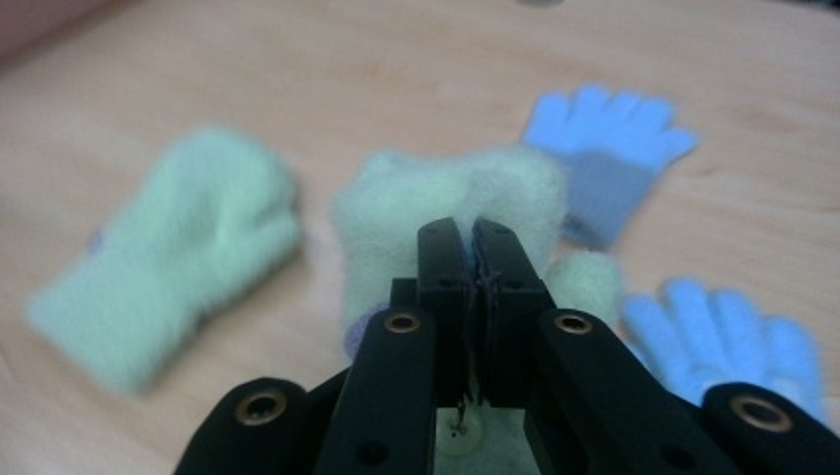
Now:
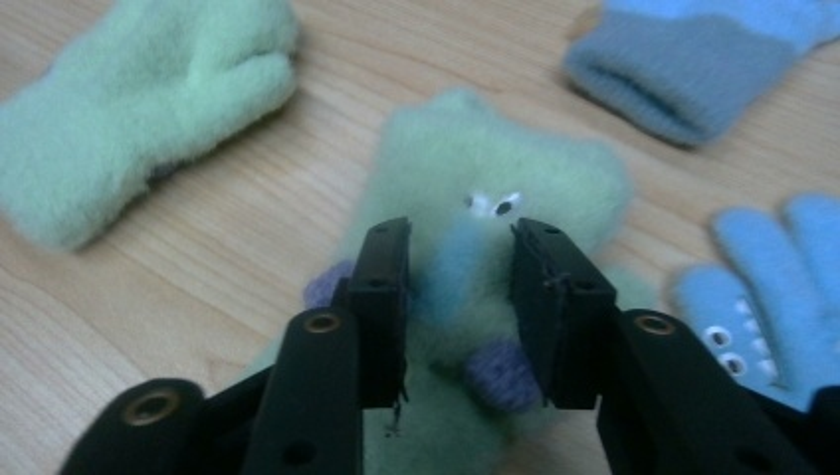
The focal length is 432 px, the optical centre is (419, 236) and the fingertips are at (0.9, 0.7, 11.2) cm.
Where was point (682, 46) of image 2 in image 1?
[578, 179]
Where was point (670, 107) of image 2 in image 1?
[578, 224]
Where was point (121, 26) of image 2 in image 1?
[159, 203]
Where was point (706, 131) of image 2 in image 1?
[605, 240]
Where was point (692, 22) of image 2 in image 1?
[582, 159]
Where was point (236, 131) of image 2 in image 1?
[261, 278]
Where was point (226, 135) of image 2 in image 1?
[253, 281]
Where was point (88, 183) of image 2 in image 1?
[150, 332]
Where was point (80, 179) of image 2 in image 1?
[146, 333]
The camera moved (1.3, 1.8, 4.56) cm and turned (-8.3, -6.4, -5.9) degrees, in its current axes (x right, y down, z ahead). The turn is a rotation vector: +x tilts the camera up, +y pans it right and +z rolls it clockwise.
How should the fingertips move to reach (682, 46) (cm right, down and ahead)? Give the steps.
Same point in image 1: (578, 179)
Lens distortion: small
Without the rotation = (578, 179) rotated by (8.3, 6.4, 5.9) degrees = (650, 130)
Shift in y = 130 - 46 = 84 px
Pixels from centre = 130 - 236 = -106 px
Depth = (focal length * move down - pixels from centre * move ahead) / shift = (432 * 1.8 - (-106) * 4.56) / 84 = (777.6 - (-483.36)) / 84 = 1260.96 / 84 = 15.0 cm
Right of the camera = (x - centre x) * depth / focal length = (682 - 419) * 15.0 / 432 = 9.1 cm
Down from the camera = (y - centre y) * depth / focal length = (46 - 236) * 15.0 / 432 = -6.6 cm
From the fingertips = (right, down, depth) - fingertips = (9.1, -6.6, 15.0) - (0.9, 0.7, 11.2) = (8.2, -7.3, 3.8) cm
Would closing now pinch that exact spot? no
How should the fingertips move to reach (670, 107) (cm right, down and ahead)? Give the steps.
Same point in image 1: (578, 224)
Lens distortion: small
Without the rotation = (578, 224) rotated by (8.3, 6.4, 5.9) degrees = (642, 179)
Shift in y = 179 - 107 = 72 px
Pixels from centre = 179 - 236 = -57 px
Depth = (focal length * move down - pixels from centre * move ahead) / shift = (432 * 1.8 - (-57) * 4.56) / 72 = (777.6 - (-259.92)) / 72 = 1037.52 / 72 = 14.4 cm
Right of the camera ≈ 8.5 cm
Down from the camera ≈ -4.4 cm
From the fingertips = (right, down, depth) - fingertips = (8.5, -4.4, 14.4) - (0.9, 0.7, 11.2) = (7.6, -5.1, 3.2) cm
Would closing now pinch that exact spot? no
